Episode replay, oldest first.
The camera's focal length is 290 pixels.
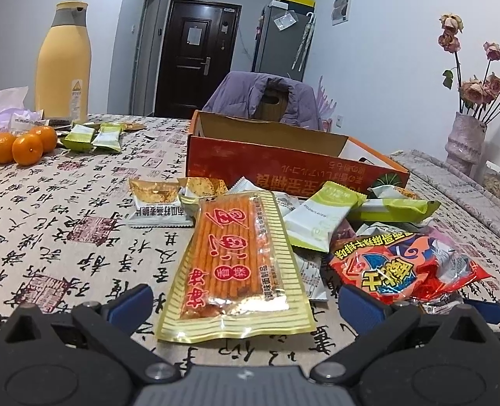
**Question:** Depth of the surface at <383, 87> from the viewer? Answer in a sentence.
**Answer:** From the lens, the surface at <383, 87> is about 58.7 inches away.

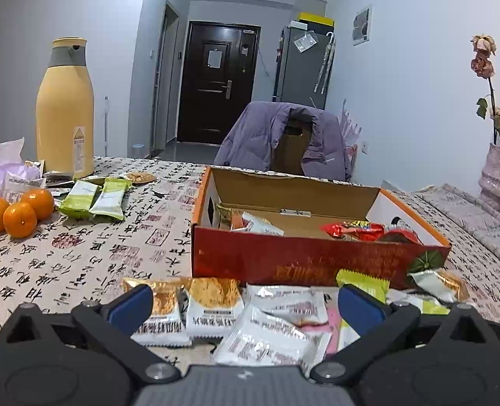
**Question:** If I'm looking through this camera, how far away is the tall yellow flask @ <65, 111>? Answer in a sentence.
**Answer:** The distance between the camera and the tall yellow flask @ <65, 111> comes out to 18.9 inches.

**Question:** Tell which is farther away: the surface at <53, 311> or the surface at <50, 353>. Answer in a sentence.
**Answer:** Seen from the camera, of the surface at <53, 311> and the surface at <50, 353> the further one is the surface at <53, 311>.

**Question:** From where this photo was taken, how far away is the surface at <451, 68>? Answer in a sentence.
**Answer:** The estimated depth of the surface at <451, 68> from the camera is 39.7 inches.

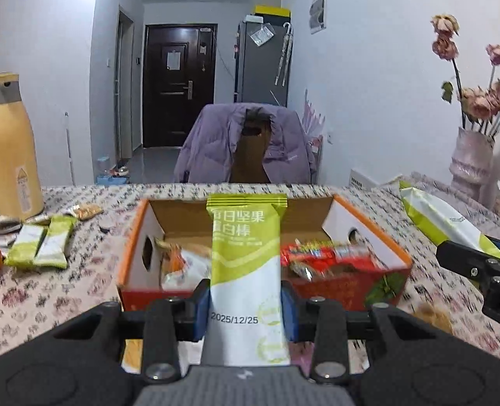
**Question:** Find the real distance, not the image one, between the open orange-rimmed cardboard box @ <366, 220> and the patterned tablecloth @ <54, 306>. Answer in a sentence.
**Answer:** In the real scene, the open orange-rimmed cardboard box @ <366, 220> and the patterned tablecloth @ <54, 306> are separated by 17.5 inches, point to point.

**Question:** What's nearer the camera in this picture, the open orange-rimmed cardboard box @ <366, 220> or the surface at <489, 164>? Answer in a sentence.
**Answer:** Looking at the open orange-rimmed cardboard box @ <366, 220> and the surface at <489, 164>, the camera sits closer to the open orange-rimmed cardboard box @ <366, 220>.

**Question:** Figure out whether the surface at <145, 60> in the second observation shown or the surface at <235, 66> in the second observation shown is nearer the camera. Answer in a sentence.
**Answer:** Comparing the surface at <235, 66> in the second observation shown with the surface at <145, 60> in the second observation shown, the nearer to the camera is the surface at <145, 60> in the second observation shown.

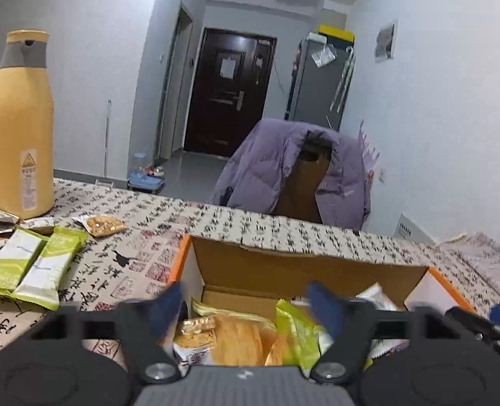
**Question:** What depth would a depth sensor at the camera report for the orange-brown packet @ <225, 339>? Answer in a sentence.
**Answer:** The orange-brown packet @ <225, 339> is at a depth of 7.7 inches.

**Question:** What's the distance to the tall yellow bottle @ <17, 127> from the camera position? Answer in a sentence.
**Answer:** The camera sees the tall yellow bottle @ <17, 127> at a depth of 12.7 inches.

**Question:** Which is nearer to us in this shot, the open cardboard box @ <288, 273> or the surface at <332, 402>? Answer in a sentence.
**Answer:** Out of the open cardboard box @ <288, 273> and the surface at <332, 402>, closest to the camera is the surface at <332, 402>.

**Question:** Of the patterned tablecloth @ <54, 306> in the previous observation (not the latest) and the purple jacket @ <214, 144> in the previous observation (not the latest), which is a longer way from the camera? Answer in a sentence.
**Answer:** Between the patterned tablecloth @ <54, 306> in the previous observation (not the latest) and the purple jacket @ <214, 144> in the previous observation (not the latest), the object deeper in the scene is the purple jacket.

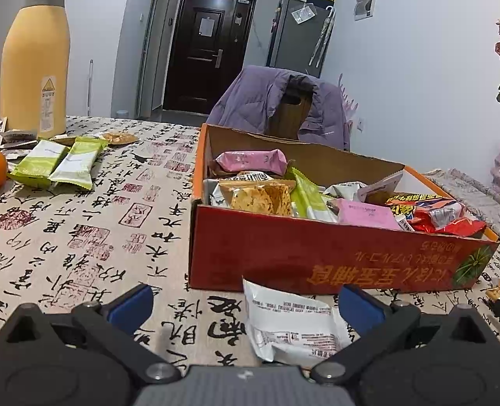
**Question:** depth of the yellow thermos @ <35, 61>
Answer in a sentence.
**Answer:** The z-distance from the camera to the yellow thermos @ <35, 61> is 13.3 inches.

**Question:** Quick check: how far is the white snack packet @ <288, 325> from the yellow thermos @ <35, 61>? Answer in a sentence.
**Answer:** distance from the white snack packet @ <288, 325> to the yellow thermos @ <35, 61> is roughly 20.3 inches

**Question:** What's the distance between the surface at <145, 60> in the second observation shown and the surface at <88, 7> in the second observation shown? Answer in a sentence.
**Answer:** Going straight from the surface at <145, 60> in the second observation shown to the surface at <88, 7> in the second observation shown covers 36.2 inches.

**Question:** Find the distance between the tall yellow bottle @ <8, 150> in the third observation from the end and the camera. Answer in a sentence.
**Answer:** Relative to the camera, the tall yellow bottle @ <8, 150> in the third observation from the end sits at a depth of 16.2 inches.

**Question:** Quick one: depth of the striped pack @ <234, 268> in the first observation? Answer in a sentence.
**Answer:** The range from the camera to the striped pack @ <234, 268> in the first observation is 8.0 inches.

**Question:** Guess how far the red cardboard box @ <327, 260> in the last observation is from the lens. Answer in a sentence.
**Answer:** The red cardboard box @ <327, 260> in the last observation appears at a camera distance of 7.9 inches.

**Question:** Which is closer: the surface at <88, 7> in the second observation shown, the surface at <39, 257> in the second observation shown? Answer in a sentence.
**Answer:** Between the surface at <88, 7> in the second observation shown and the surface at <39, 257> in the second observation shown, the lens is nearest to the surface at <39, 257> in the second observation shown.

